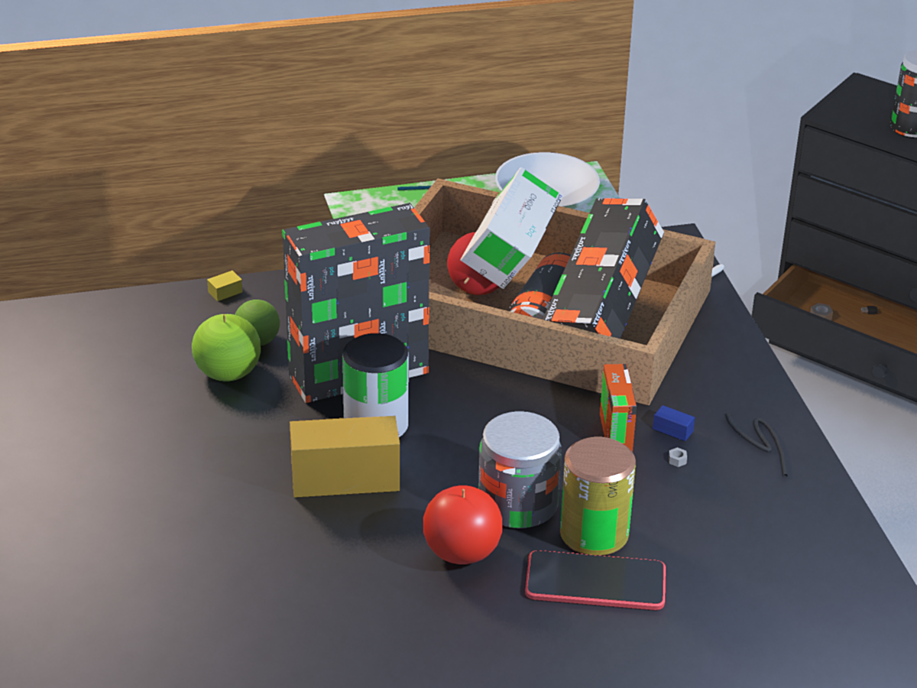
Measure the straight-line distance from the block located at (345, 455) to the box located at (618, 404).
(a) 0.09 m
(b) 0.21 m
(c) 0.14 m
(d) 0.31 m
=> d
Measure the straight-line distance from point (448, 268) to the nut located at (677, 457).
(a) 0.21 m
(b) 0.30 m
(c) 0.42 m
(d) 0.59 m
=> c
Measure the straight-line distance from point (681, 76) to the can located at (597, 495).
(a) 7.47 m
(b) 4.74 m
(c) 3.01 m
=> c
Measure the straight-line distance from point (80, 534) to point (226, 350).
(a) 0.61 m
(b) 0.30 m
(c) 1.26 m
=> b
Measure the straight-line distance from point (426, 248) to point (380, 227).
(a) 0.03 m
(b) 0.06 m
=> b
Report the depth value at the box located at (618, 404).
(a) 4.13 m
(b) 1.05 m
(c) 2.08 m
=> c
